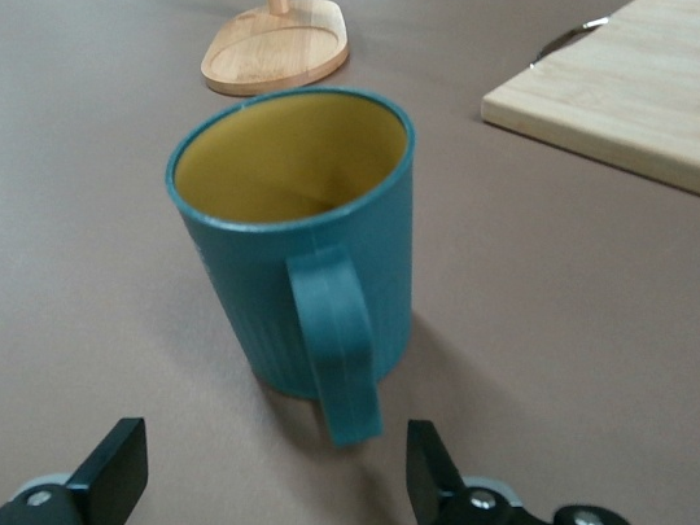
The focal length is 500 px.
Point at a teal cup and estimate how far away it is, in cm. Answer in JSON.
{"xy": [291, 187], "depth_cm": 21.8}
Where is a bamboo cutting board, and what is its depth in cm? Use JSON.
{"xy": [624, 99], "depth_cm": 30.0}
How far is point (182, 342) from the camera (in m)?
0.239
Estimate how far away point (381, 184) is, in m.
0.142
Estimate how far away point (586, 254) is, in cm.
23.7
